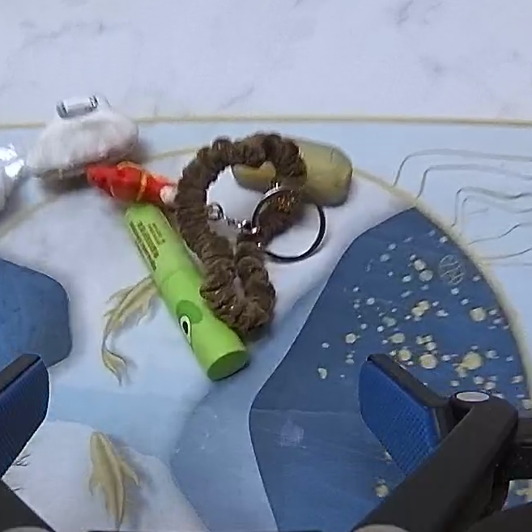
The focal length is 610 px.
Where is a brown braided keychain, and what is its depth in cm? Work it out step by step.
Pixel: (240, 295)
Edge pixels: (209, 306), (256, 133)
Size in the image = √((256 - 209)² + (306 - 133)²) = 179 px
True size ≈ 6.8 cm
Depth = focal length · true size / size in the image = 610 · 6.8 / 179 = 23.2 cm
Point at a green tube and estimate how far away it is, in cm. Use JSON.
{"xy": [221, 353], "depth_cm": 20.4}
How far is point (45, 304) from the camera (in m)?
0.247
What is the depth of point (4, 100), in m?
0.342
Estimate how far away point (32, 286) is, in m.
0.254
